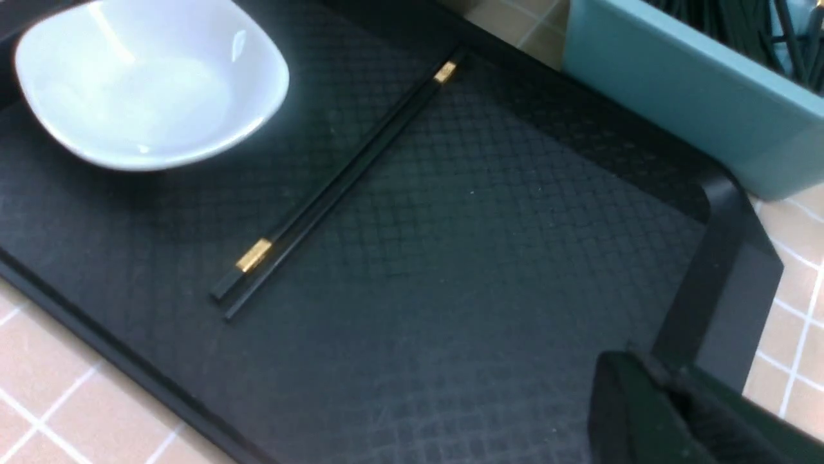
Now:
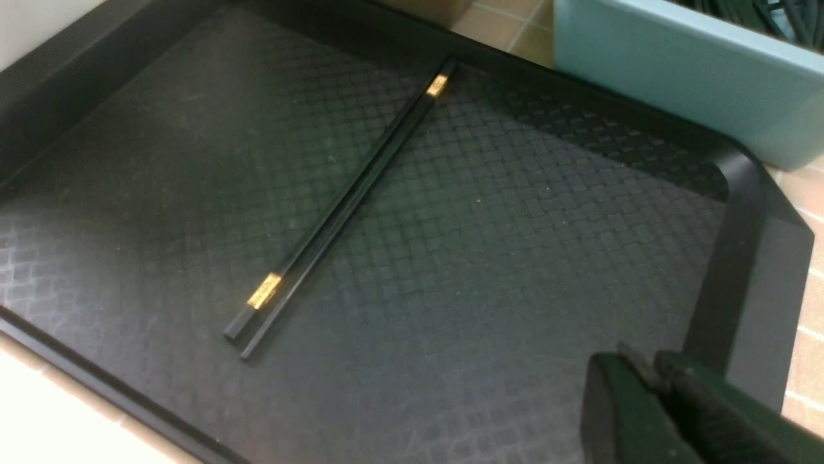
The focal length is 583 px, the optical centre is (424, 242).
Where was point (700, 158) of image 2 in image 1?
[687, 178]
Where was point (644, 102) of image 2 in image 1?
[642, 116]
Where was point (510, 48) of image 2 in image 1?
[520, 44]
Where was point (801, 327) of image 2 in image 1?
[759, 352]
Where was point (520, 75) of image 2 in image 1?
[527, 72]
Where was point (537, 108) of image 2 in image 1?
[539, 108]
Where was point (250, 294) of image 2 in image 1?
[239, 256]
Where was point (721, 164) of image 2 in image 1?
[706, 186]
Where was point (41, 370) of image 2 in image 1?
[21, 306]
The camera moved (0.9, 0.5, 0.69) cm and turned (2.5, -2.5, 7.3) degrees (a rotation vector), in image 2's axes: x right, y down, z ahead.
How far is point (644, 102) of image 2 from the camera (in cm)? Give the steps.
In image 1: (642, 116)
Lens distortion: small
Corrected for the turn = (642, 116) rotated by (-2.5, 2.5, -7.3) degrees = (653, 112)
Disparity in y = 112 − 102 = 10 px
Pixels from centre = 112 − 242 = -130 px
Depth = (focal length × move down − pixels from centre × move ahead) / disparity = (583 × 0.5 − (-130) × 0.69) / 10 = (291.5 − (-89.7)) / 10 = 381.2 / 10 = 38.1 cm
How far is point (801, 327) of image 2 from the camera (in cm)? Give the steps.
In image 1: (759, 352)
Lens distortion: small
Corrected for the turn = (759, 352) rotated by (-2.5, 2.5, -7.3) degrees = (810, 335)
Disparity in x = 810 − 801 = 9 px, too small to triangulate
Depth by eye ≈ 31.2 cm
